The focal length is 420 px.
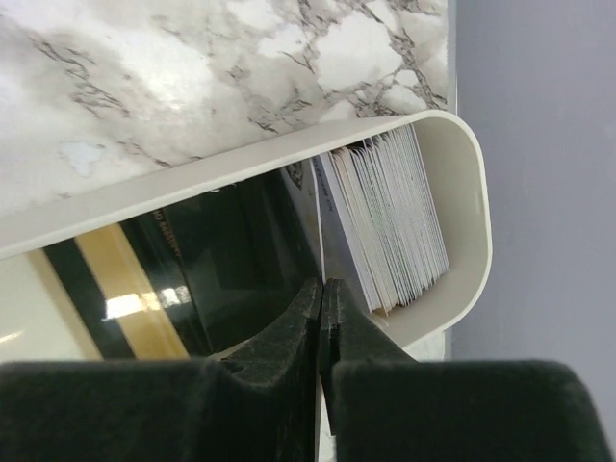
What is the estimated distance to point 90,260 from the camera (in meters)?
0.191

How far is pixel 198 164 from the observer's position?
0.197 m

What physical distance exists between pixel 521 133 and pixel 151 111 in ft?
0.766

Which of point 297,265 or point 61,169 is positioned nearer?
point 61,169

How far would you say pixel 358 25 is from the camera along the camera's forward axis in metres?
0.232

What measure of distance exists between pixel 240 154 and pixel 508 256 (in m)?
0.224

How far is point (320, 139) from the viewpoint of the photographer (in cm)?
17.9

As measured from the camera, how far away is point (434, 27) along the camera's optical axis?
0.837 feet

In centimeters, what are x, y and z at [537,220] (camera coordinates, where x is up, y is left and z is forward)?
(0.7, -16.2, 28.0)

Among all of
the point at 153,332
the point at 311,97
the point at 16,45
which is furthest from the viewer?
the point at 311,97

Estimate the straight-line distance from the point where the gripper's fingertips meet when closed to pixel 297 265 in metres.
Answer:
0.078

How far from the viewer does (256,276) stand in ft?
0.720

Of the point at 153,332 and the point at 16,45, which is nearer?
the point at 16,45

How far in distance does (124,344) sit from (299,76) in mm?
160

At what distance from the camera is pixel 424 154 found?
0.205 meters

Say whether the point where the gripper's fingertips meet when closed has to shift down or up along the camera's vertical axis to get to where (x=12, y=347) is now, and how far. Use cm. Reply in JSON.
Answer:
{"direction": "down", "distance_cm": 3.1}

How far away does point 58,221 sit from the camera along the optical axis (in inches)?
5.85

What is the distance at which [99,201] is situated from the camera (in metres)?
0.164

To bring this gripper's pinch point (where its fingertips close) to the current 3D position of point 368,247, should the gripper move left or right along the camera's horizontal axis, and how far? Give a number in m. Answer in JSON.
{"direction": "right", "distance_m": 0.021}

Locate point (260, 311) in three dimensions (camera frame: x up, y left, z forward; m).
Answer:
(-0.043, 0.025, 0.224)

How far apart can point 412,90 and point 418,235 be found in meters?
0.105

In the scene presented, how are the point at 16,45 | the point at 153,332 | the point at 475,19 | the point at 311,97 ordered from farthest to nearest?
the point at 475,19, the point at 311,97, the point at 153,332, the point at 16,45

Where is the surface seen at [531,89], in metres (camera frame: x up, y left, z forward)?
(0.095, -0.149, 0.264)

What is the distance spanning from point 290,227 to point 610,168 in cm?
19.4

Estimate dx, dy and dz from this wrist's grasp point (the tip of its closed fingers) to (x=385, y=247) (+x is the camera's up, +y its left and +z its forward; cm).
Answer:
(1.1, -3.0, 4.9)

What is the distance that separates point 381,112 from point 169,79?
0.120 metres
